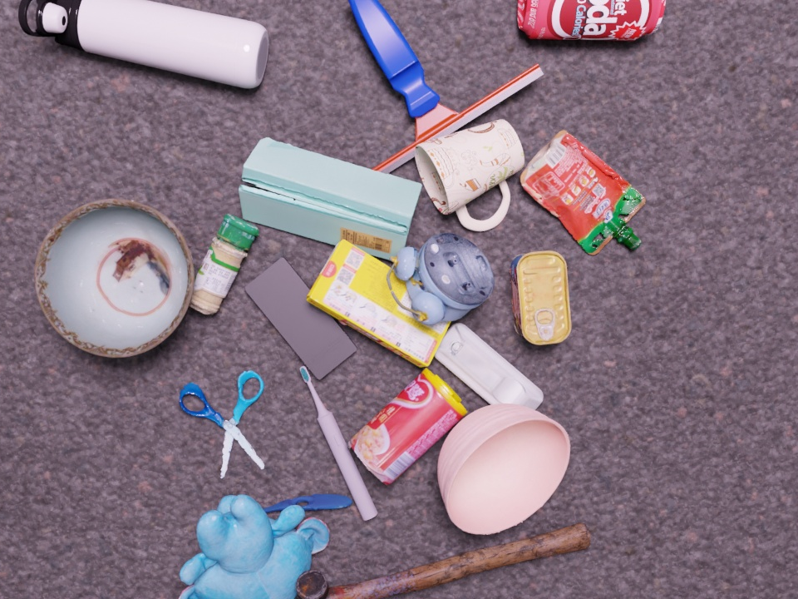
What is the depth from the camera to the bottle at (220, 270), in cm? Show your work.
Edge pixels: (244, 220), (198, 311)
Real size across the view ≈ 11.3 cm
Size in pixels = √((244 − 198)² + (311 − 220)²) = 102 px
Focal length ≈ 760 px
Depth = focal length × real size / size in pixels = 760 × 11.3 / 102 = 84.2 cm
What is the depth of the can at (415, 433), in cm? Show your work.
Edge pixels: (366, 468), (451, 388)
Real size across the view ≈ 12.9 cm
Size in pixels = √((451 − 366)² + (468 − 388)²) = 117 px
Depth = focal length × real size / size in pixels = 760 × 12.9 / 117 = 83.8 cm
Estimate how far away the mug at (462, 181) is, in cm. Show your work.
Edge pixels: (423, 186), (524, 155)
Real size across the view ≈ 11.5 cm
Size in pixels = √((524 − 423)² + (186 − 155)²) = 106 px
Depth = focal length × real size / size in pixels = 760 × 11.5 / 106 = 82.5 cm
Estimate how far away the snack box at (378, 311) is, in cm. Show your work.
Edge pixels: (322, 268), (443, 338)
Real size across the view ≈ 15.2 cm
Size in pixels = √((443 − 322)² + (338 − 268)²) = 140 px
Depth = focal length × real size / size in pixels = 760 × 15.2 / 140 = 82.5 cm
